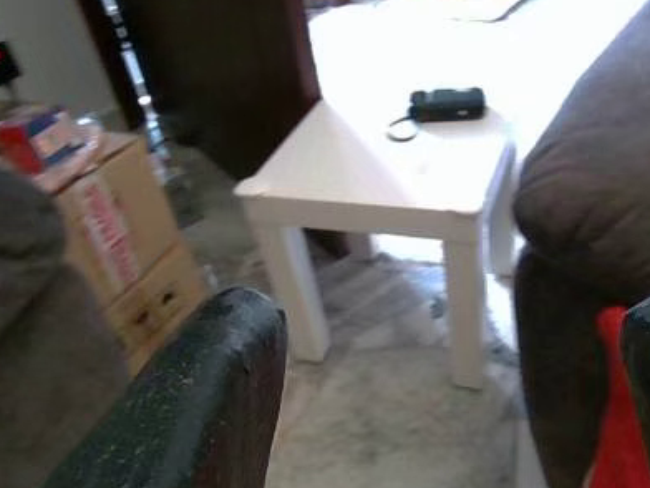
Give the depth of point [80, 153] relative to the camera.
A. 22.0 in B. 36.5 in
B.
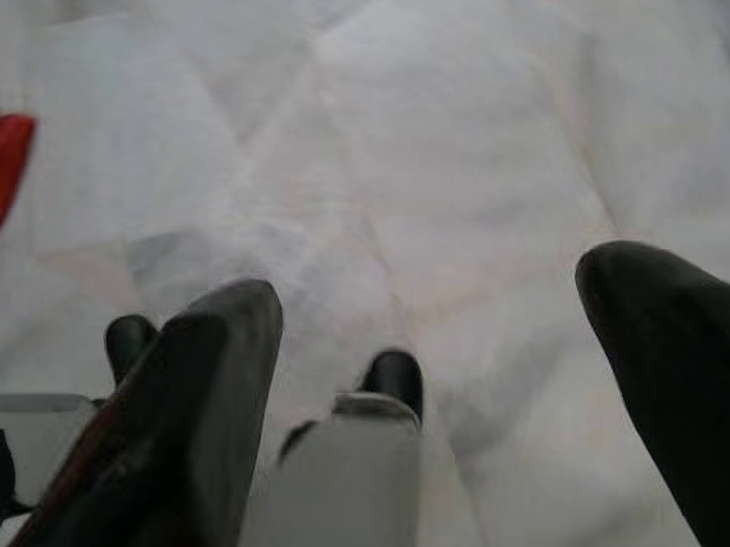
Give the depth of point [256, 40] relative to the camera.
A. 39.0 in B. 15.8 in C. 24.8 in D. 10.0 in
C.
